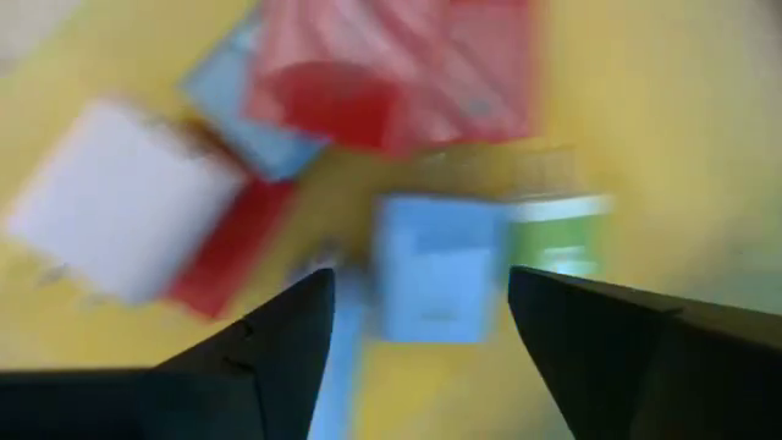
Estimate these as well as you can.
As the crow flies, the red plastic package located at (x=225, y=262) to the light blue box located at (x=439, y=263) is 74 mm.
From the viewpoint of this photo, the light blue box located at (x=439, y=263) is 142 mm away.
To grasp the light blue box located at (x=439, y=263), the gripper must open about 45 mm.
